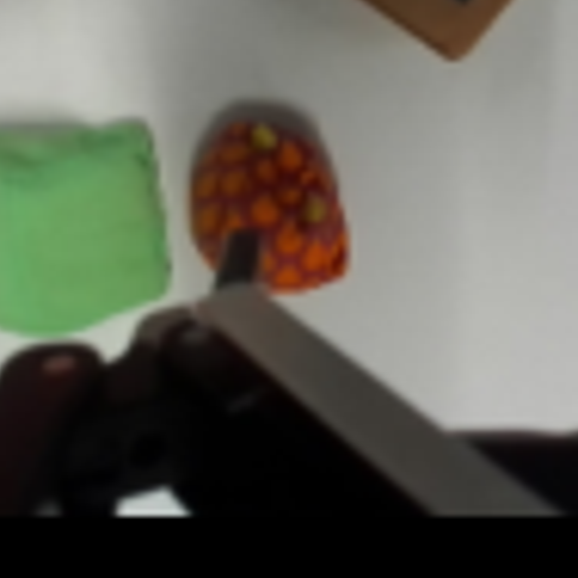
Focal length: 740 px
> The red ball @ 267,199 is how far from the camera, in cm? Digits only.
28.8
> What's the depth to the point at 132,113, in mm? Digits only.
313
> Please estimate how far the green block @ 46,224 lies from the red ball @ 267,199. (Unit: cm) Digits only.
8.8
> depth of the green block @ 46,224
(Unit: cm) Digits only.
29.7
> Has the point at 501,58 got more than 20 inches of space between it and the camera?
no
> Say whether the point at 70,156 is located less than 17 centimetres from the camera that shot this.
no
